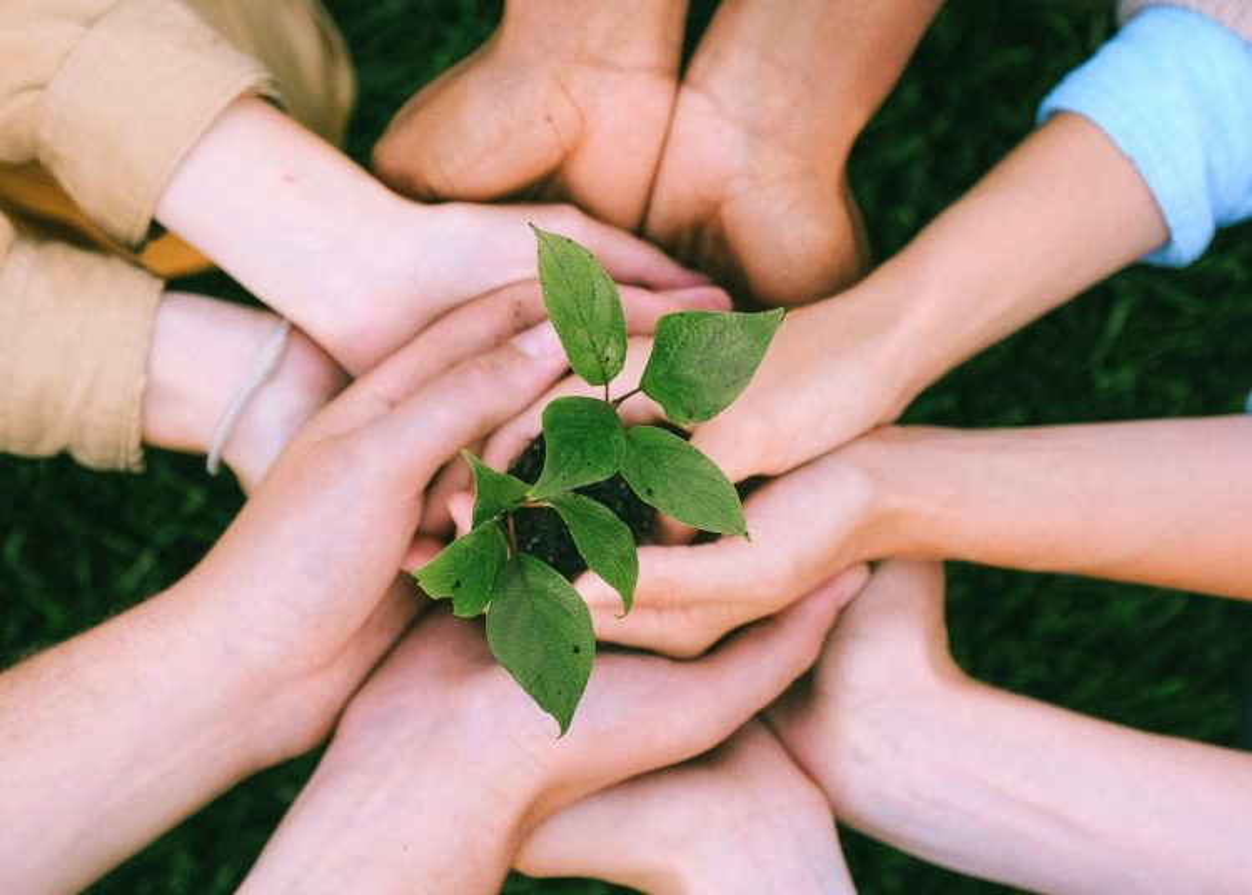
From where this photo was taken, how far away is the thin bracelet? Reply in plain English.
The distance from the camera to the thin bracelet comes out to 633 mm.
